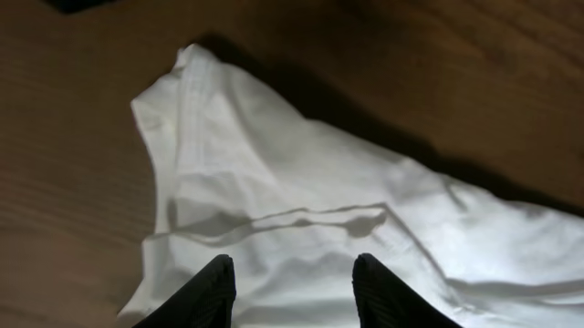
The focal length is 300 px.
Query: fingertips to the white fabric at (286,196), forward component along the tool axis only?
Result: About 3.2 in
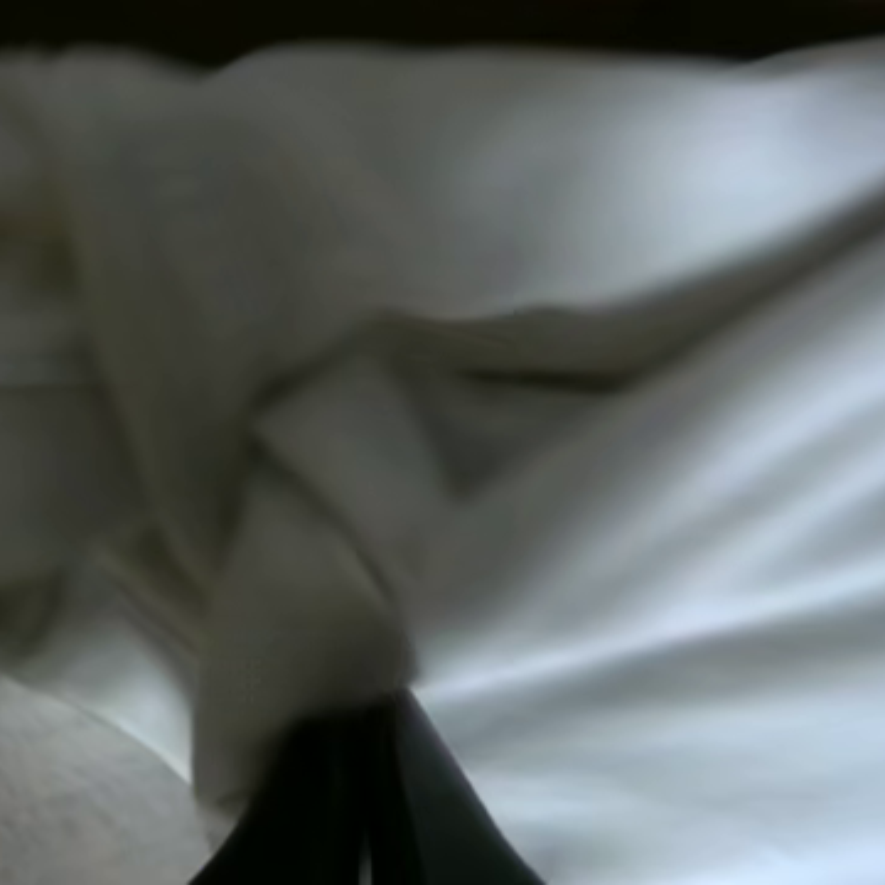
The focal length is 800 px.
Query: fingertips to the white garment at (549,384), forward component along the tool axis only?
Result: About 1.4 in
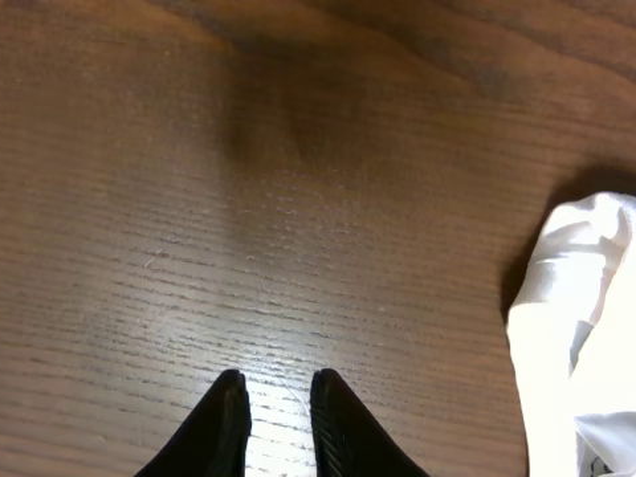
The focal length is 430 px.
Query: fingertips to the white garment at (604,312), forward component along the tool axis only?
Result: About 2.1 in
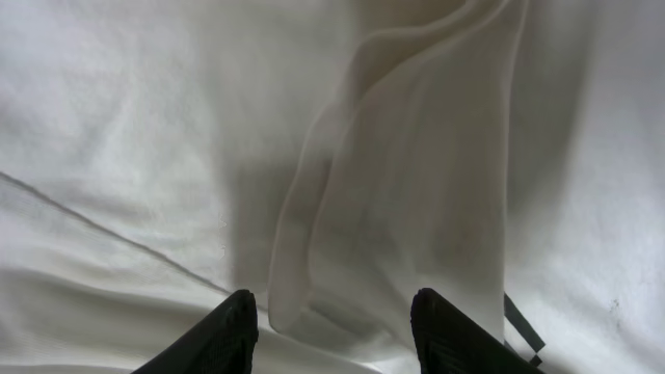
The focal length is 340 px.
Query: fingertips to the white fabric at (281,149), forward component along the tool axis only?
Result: About 0.8 in
